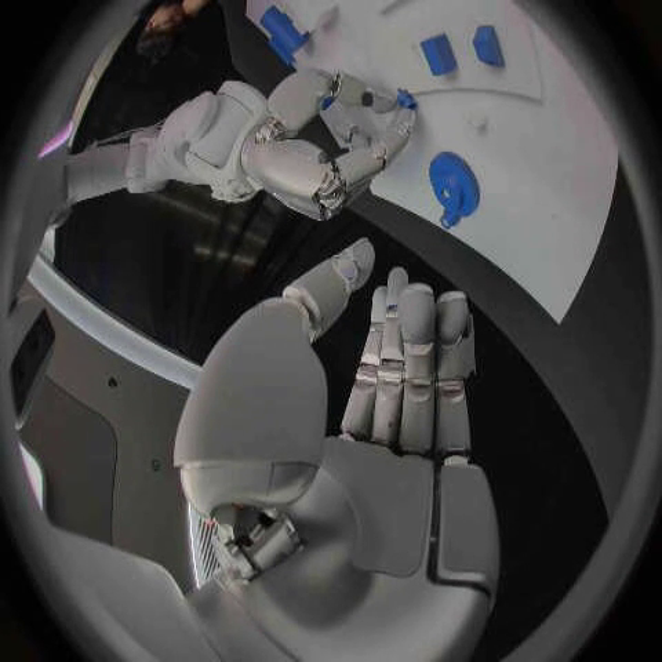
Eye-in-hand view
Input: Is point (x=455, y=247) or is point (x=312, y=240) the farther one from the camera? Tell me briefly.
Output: Between point (x=455, y=247) and point (x=312, y=240), the one lying at greater depth is point (x=312, y=240).
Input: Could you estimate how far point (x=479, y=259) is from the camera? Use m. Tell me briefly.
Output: Relative to the camera, point (x=479, y=259) sits at a depth of 0.212 meters.
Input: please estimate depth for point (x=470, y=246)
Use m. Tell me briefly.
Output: Point (x=470, y=246) lies at roughly 0.196 meters from the camera.
